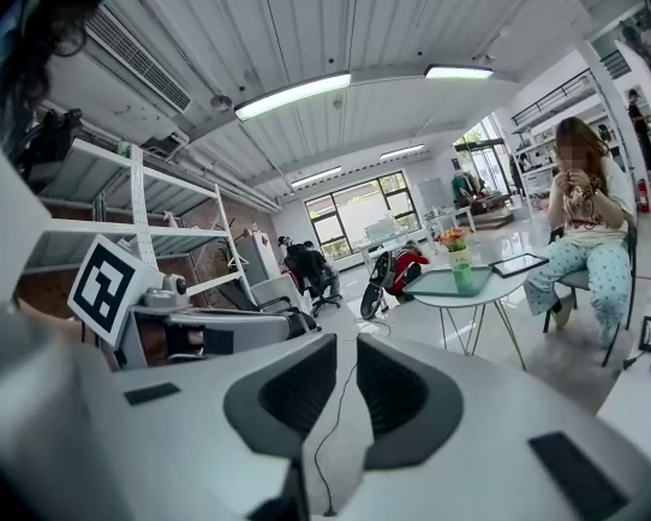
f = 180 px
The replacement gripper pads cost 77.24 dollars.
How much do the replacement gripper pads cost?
77.24 dollars
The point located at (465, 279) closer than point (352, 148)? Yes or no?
yes
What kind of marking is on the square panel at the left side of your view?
It has a black and white blocky pattern, like a fiducial marker.
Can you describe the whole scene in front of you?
You are looking into a bright indoor room with a white ribbed ceiling, strip lights and large windows at the back. There are metal shelves on the left, a small round table in the middle distance, and a person sitting on a chair on the right. Two dark gripper jaws are in the foreground.
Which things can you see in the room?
I can see white shelves, a round table with a green tray and flowers, chairs, a seated person, a red and black bag-like item, windows and ceiling lights.
